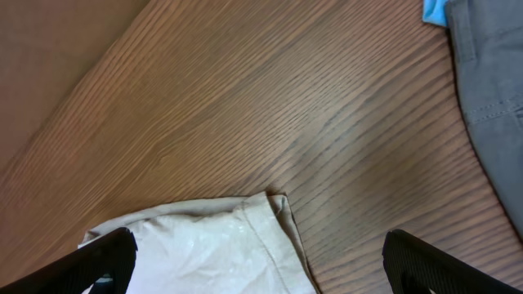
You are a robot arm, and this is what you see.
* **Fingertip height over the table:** 18.7 cm.
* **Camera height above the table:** 27.5 cm.
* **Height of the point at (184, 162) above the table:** 0.0 cm.
